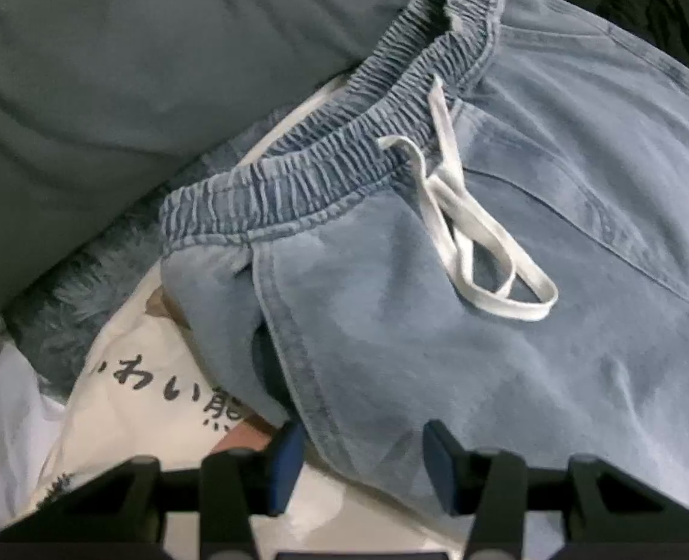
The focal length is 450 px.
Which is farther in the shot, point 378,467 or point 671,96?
point 671,96

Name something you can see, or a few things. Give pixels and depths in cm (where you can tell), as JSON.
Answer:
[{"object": "dark garment", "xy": [667, 18], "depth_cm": 29.4}, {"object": "big grey-green pillow", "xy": [96, 84]}]

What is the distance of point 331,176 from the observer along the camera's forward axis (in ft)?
0.749

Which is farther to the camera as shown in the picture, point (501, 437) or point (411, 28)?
point (411, 28)

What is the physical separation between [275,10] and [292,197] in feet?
0.341

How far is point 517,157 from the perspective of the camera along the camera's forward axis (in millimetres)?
247

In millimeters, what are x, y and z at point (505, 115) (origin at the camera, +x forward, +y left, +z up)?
(262, -104, 109)

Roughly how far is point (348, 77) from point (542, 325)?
0.193 meters

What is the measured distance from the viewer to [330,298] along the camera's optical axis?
0.203 meters

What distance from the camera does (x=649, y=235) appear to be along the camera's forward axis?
23.2 centimetres

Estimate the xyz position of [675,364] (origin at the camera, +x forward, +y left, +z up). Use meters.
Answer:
(0.200, -0.192, -0.047)

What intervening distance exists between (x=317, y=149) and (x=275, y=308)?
0.284 ft

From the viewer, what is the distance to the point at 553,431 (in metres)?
0.181

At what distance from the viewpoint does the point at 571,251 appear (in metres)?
0.226

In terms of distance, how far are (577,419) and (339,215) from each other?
0.518ft

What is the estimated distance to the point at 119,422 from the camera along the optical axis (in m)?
0.193

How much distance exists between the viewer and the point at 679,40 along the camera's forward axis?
292 mm
